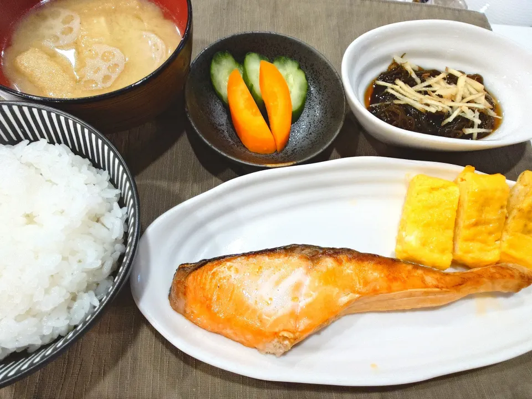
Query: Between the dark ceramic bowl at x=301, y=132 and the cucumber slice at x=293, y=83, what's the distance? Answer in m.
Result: Around 0.033m.
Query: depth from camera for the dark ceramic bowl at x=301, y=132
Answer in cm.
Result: Around 30.8cm.
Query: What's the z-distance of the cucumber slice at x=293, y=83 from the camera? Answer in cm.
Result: Around 30.9cm.
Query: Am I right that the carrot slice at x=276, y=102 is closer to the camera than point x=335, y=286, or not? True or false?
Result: False.
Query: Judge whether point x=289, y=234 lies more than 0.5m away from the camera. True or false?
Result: False.
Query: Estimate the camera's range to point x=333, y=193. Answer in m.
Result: Around 0.291m.
